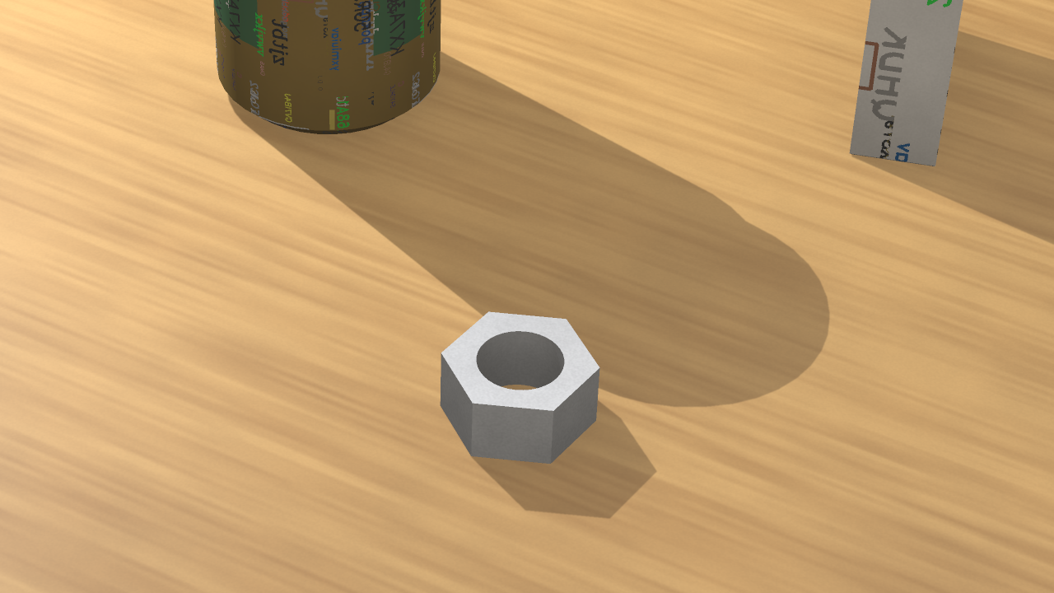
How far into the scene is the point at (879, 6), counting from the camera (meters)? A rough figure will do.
Approximately 0.82 m
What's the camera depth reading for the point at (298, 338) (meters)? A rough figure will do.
Approximately 0.78 m
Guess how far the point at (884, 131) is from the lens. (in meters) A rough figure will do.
Approximately 0.85 m
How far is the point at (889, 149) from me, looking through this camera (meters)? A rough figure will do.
Approximately 0.85 m
